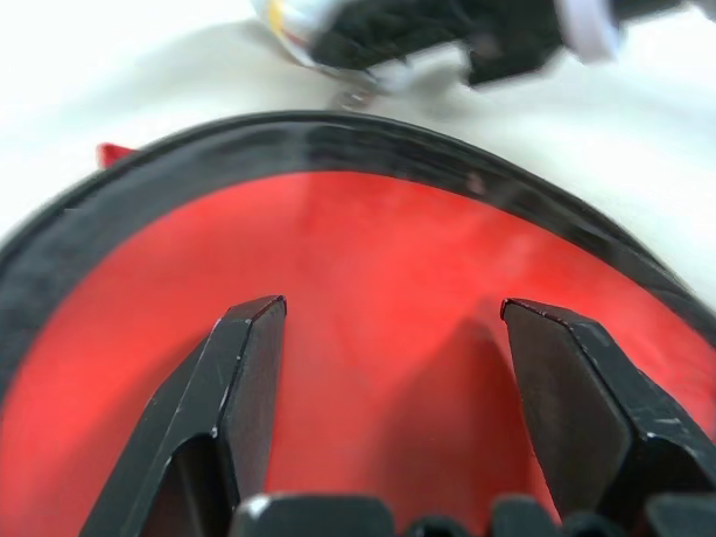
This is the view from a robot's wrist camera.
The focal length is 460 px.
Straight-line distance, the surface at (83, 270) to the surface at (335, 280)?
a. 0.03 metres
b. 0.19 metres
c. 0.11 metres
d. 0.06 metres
d
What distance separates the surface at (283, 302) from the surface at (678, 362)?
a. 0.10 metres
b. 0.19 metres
a
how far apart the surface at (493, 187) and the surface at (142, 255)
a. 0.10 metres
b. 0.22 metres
a
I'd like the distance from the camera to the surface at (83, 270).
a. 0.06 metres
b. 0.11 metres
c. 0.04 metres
b
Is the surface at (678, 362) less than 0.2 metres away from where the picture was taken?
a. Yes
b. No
a
